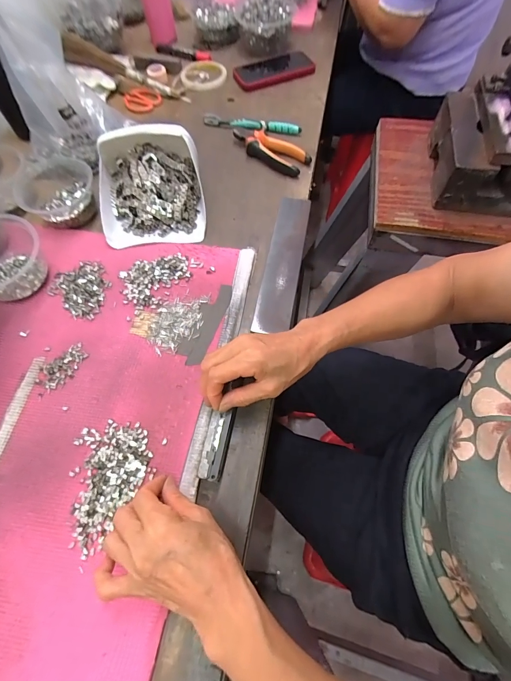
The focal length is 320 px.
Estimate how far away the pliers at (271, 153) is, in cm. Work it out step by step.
Edges: (233, 130), (309, 164)
Physical size across the line of sight: about 14.6 cm
Size in the image = sqrt((309 - 233)^2 + (164 - 130)^2) = 83 px
Distance from the camera = focal length * physical size / size in the image = 320 * 14.6 / 83 = 56.3 cm
